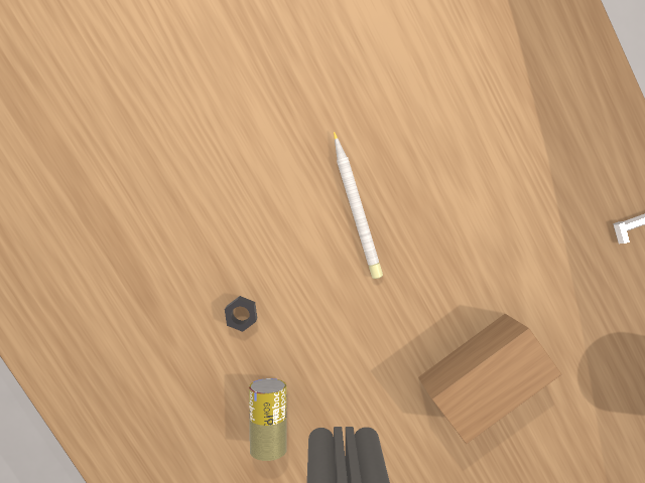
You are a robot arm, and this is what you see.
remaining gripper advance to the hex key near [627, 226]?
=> 30.9 cm more.
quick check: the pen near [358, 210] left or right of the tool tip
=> Right, judging by the image.
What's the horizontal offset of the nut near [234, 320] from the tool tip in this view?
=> Approximately 8.0 cm to the left.
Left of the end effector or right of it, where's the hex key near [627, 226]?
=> I'm going with right.
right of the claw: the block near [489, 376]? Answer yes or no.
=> yes
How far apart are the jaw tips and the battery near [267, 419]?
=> roughly 30.4 cm
